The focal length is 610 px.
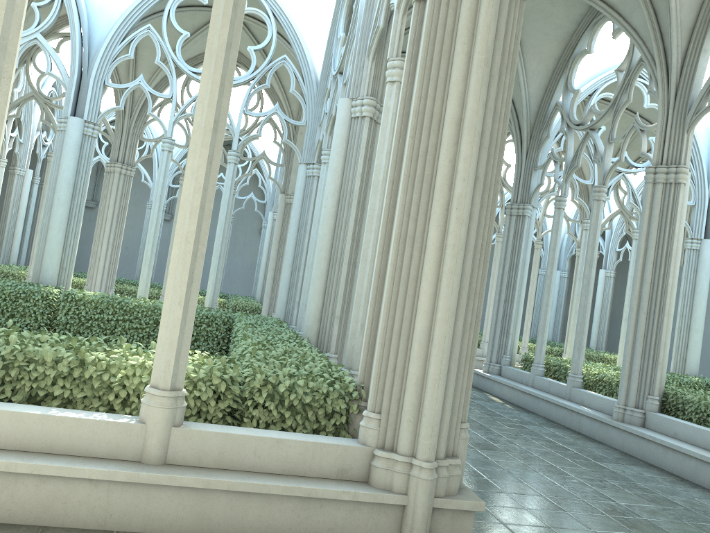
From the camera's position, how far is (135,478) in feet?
11.6

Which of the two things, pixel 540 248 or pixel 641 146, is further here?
pixel 540 248

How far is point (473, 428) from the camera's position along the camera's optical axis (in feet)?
27.8

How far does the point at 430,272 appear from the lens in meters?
4.00

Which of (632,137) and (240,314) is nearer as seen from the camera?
(240,314)

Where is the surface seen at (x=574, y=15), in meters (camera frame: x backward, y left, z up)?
(-11.92, -4.25, 4.86)

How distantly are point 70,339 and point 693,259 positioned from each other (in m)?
13.9

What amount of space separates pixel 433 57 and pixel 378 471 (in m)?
2.77

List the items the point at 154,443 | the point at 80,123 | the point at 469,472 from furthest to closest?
the point at 80,123, the point at 469,472, the point at 154,443

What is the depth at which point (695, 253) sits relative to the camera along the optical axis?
14.3m

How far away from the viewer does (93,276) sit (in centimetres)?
1591

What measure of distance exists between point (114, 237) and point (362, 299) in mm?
11686

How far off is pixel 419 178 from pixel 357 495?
6.80 ft

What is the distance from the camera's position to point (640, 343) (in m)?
8.73

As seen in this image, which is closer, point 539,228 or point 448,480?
point 448,480

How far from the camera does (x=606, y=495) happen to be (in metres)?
5.97

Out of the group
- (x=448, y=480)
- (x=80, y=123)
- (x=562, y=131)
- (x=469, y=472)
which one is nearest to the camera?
(x=448, y=480)

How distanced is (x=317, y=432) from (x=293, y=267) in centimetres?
795

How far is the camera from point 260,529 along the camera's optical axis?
3719 mm

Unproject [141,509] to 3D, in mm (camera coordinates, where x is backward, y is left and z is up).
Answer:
(-3586, 1247, -1413)

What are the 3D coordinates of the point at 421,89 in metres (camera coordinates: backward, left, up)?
(-4.20, -0.46, 1.21)

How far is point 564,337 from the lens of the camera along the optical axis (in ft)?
107

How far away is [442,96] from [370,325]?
1.69 m
